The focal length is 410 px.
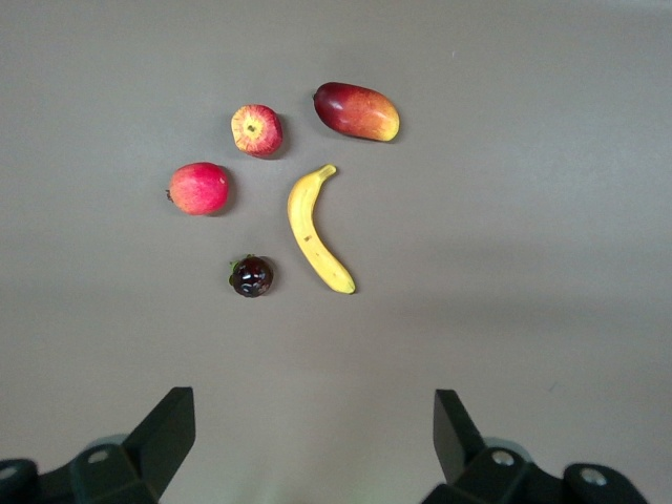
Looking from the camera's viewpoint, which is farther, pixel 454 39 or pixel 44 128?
pixel 44 128

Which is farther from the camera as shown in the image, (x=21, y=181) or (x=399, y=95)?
(x=21, y=181)

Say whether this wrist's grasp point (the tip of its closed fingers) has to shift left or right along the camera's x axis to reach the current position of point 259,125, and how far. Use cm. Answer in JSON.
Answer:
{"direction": "left", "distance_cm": 9.5}

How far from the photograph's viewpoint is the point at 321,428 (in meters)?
0.668

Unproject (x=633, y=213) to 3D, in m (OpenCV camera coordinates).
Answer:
(0.430, -0.063, 0.589)

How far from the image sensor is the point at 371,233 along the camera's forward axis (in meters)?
0.615

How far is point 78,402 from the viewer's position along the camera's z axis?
679mm

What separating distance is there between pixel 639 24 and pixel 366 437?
2.374 ft

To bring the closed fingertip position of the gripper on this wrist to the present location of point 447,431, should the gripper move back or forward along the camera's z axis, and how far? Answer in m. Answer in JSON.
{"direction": "back", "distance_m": 0.034}

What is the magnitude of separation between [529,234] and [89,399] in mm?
757

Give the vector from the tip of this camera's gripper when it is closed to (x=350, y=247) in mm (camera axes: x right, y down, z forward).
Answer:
(27, -76, 456)

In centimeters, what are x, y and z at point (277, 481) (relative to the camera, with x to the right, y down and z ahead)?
(-10.5, 38.3, 68.8)

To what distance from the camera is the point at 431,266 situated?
618 millimetres

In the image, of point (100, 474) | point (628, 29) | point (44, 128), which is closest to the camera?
point (100, 474)

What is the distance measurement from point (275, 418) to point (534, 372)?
16.62 inches

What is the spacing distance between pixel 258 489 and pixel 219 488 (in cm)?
6.8

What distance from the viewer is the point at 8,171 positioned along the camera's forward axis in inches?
24.49

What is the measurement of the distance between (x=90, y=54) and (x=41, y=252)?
0.314 metres

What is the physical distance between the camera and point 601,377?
63.1 cm

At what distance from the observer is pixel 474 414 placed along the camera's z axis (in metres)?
0.652

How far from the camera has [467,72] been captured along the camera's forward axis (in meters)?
0.572

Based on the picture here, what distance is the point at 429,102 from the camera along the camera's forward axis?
581 millimetres

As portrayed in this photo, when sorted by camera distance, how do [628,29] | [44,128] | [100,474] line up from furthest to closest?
[44,128] → [628,29] → [100,474]

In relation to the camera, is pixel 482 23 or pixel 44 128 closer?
pixel 482 23

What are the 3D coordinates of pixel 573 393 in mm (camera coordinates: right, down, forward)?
(370, 216, 638)

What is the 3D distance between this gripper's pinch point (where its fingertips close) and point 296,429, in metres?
0.557

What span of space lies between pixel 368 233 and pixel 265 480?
45.5cm
